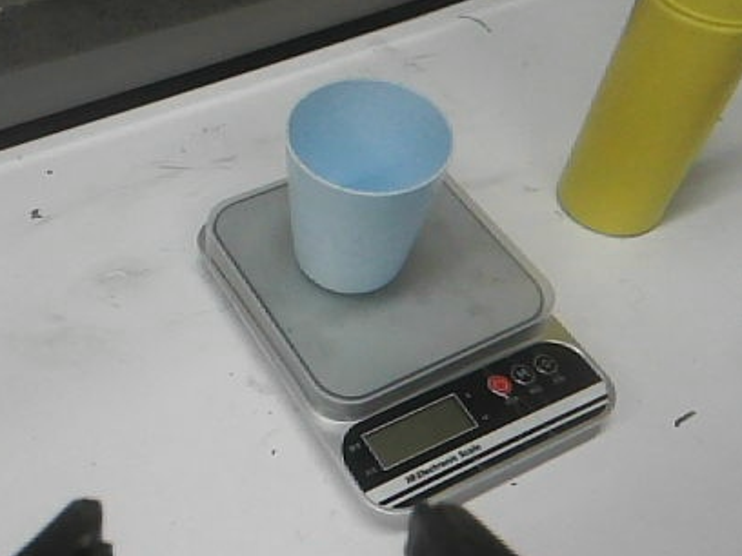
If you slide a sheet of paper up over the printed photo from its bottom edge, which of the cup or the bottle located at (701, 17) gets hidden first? the cup
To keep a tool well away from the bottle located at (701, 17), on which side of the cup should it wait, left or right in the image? left
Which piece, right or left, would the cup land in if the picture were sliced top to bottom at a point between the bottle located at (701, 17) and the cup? left
